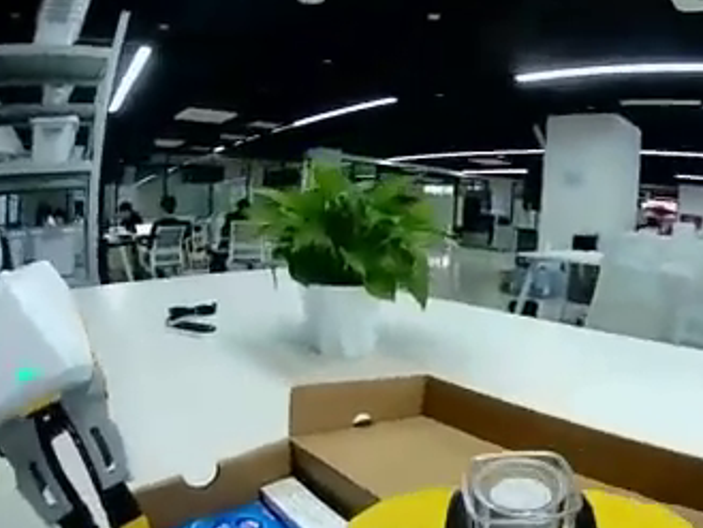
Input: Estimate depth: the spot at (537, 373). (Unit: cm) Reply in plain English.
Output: The spot at (537, 373) appears at a camera distance of 68.8 centimeters.
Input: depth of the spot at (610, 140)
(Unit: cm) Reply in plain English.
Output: The distance between the lens and the spot at (610, 140) is 445.6 centimeters.
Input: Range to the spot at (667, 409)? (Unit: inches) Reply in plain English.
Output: The spot at (667, 409) appears at a camera distance of 19.2 inches.
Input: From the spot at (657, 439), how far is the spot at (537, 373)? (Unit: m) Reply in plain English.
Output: The spot at (657, 439) and the spot at (537, 373) are 0.277 meters apart.
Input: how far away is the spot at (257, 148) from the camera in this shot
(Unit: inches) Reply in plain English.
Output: From the viewpoint of this photo, the spot at (257, 148) is 222.3 inches away.
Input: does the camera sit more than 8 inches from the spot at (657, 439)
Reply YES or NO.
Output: YES.
